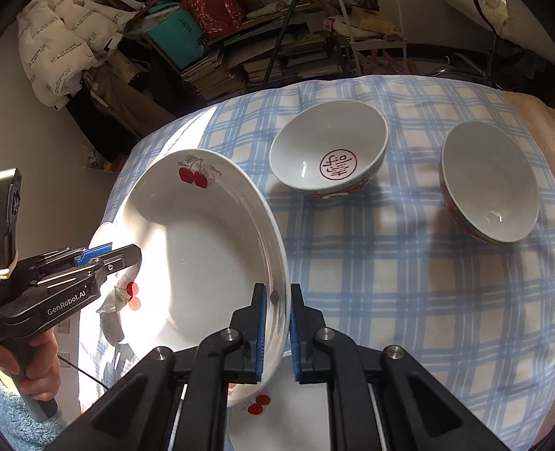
farther object (point (153, 301) | point (407, 76)):
point (407, 76)
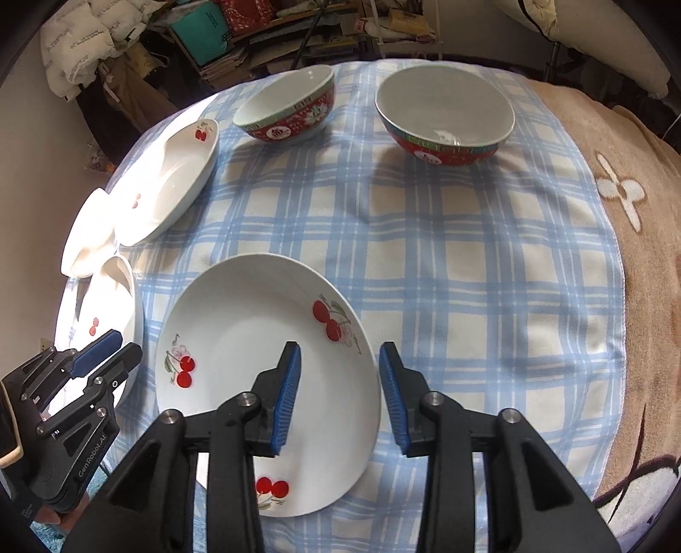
farther object (point (475, 420) | point (172, 395)):
point (172, 395)
